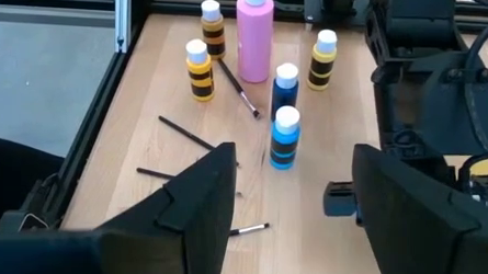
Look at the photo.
Sideways direction to move the gripper away from the purple bottle located at (256, 3)?
right
Could the fingertips reach the blue bottle located at (286, 122) only by traveling more than 10 cm in a straight line?
yep
Which direction in the image, down or up, should the purple bottle located at (256, 3) be moved toward the blue bottle located at (286, 122)?
down
Would a 60 cm advance along the gripper axis move the fingertips beyond the level of the purple bottle located at (256, 3)?
yep
